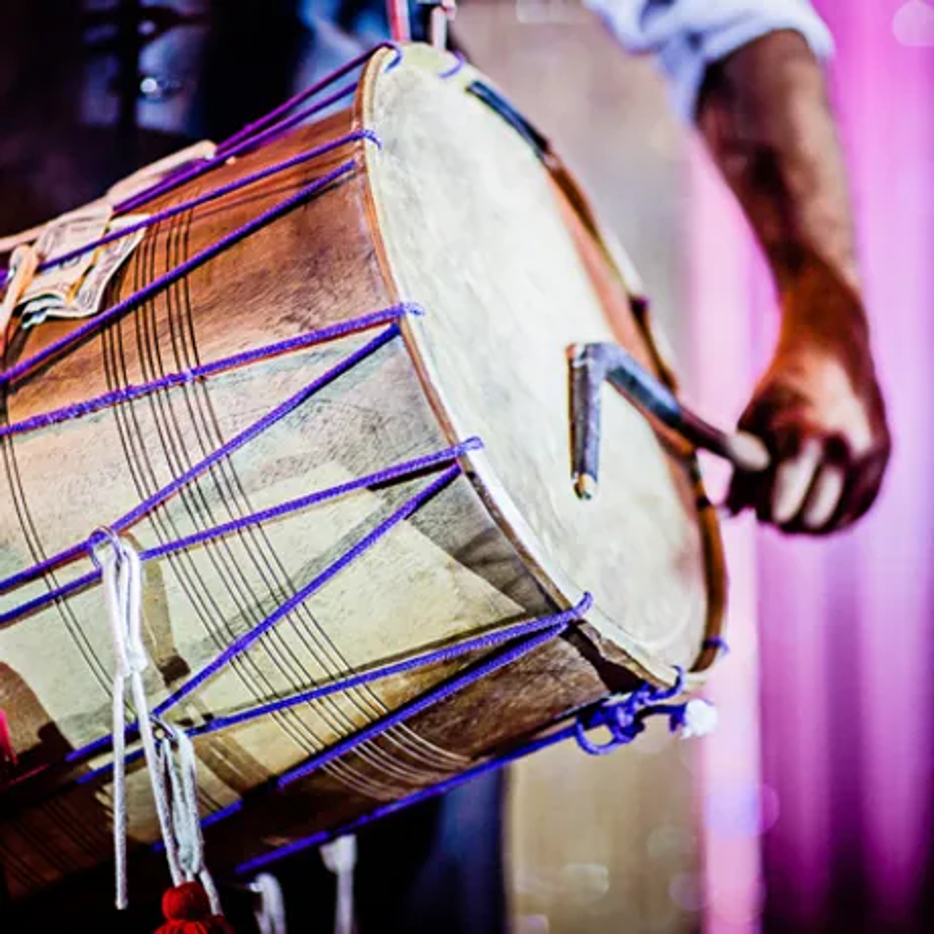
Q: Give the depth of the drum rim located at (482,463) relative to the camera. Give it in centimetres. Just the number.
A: 82.4
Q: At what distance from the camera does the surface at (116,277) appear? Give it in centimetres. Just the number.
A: 93.9
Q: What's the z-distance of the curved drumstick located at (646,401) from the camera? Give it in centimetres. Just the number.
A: 108.2
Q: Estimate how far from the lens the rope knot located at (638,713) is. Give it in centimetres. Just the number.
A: 99.6
